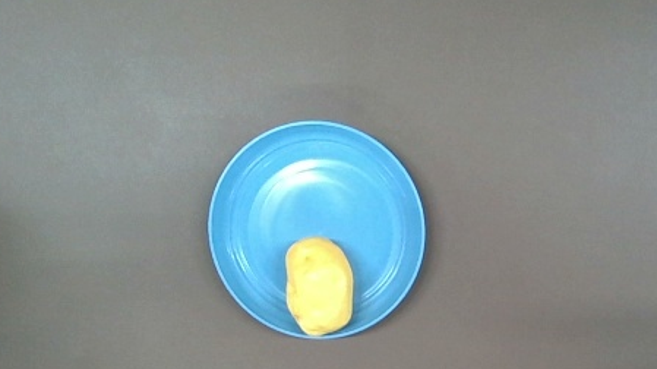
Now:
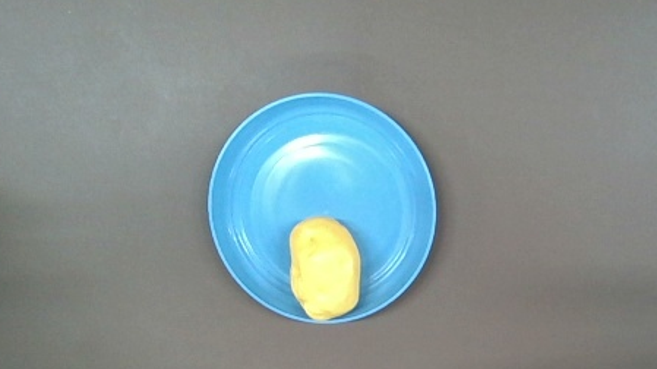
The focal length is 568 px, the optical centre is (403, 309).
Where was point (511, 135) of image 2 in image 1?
[495, 160]
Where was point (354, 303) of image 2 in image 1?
[347, 320]
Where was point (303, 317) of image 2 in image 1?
[298, 332]
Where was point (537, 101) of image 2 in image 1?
[520, 129]
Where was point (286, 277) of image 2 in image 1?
[281, 294]
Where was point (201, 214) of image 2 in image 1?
[201, 235]
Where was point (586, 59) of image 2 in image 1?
[564, 90]
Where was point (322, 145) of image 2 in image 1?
[317, 170]
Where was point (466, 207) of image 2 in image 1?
[453, 228]
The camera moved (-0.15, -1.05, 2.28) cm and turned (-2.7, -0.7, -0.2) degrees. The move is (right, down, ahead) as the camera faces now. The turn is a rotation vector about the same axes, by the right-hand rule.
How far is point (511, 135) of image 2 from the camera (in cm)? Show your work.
In image 1: (495, 160)
Lens distortion: small
Without the rotation = (495, 160) rotated by (2.7, 0.7, 0.2) degrees = (504, 131)
Shift in x = 504 - 511 = -7 px, too small to triangulate
Depth by eye: about 50.1 cm
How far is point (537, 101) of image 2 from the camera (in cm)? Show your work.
In image 1: (520, 129)
Lens distortion: small
Without the rotation = (520, 129) rotated by (2.7, 0.7, 0.2) degrees = (530, 99)
Shift in x = 530 - 537 = -7 px, too small to triangulate
Depth by eye: about 49.3 cm
